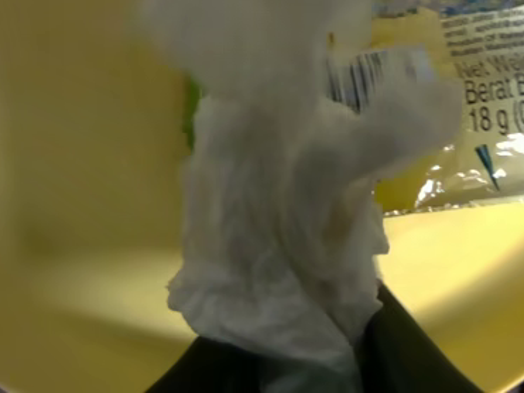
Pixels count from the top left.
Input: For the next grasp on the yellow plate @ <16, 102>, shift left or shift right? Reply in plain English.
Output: Left, no doubt.
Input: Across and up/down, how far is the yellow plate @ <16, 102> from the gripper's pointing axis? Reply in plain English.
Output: Shift 5.8 cm left and 3.8 cm up.
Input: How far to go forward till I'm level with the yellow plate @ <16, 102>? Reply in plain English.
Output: About 1.5 cm along the axis.
